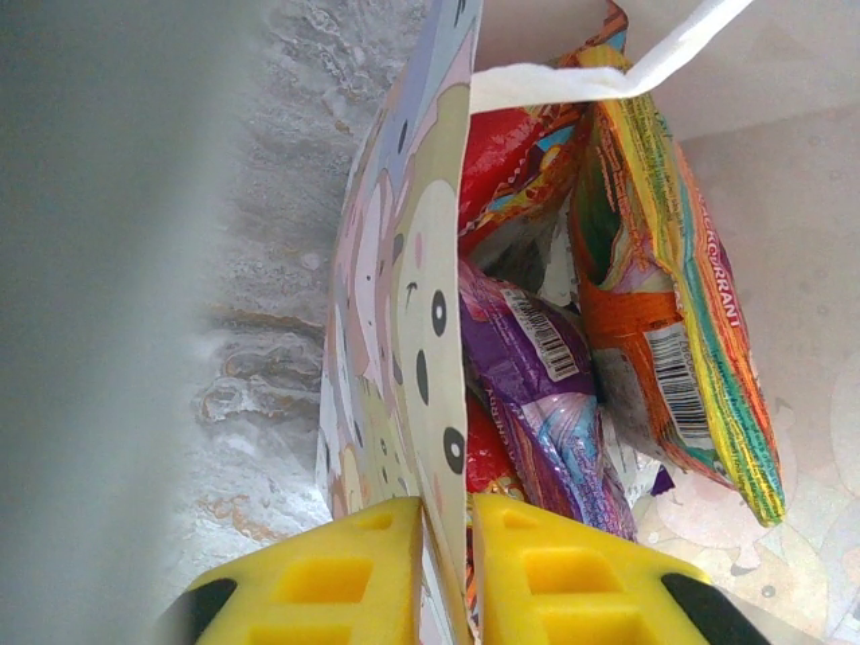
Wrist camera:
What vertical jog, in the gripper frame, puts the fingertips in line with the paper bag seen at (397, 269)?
Up: 3.8 centimetres.
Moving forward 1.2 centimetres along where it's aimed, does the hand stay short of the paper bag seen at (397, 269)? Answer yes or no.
Yes.
